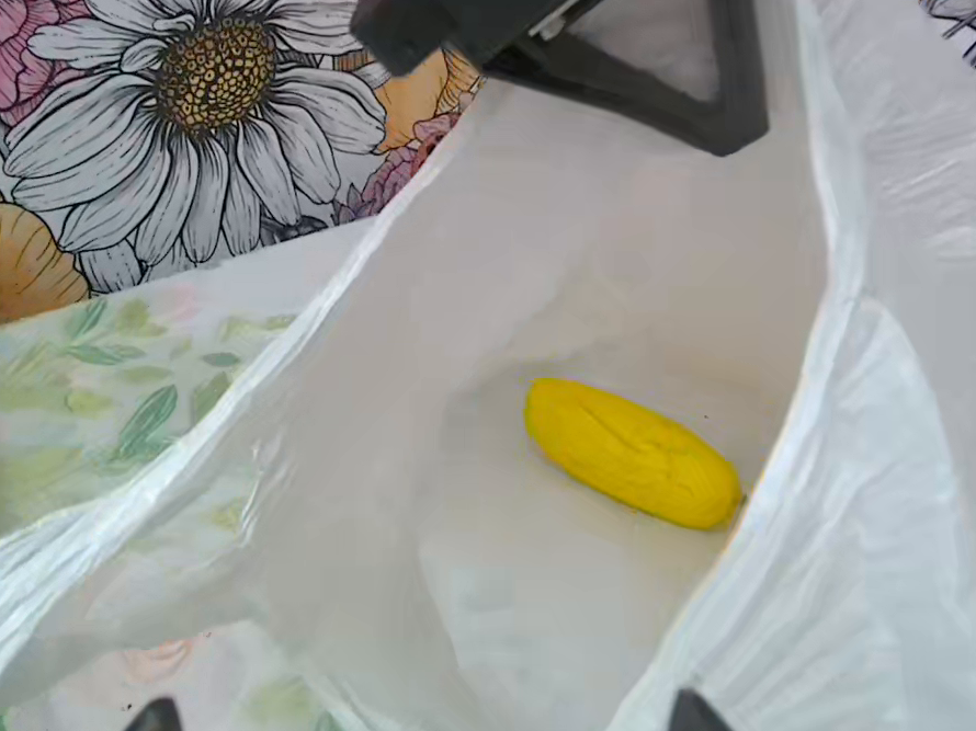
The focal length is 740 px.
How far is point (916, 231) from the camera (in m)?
0.172
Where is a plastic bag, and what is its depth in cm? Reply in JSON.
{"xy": [960, 598], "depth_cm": 13.8}
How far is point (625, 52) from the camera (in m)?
0.174
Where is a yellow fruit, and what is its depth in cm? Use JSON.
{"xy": [615, 444], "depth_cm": 40.6}
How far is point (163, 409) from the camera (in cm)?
47.6
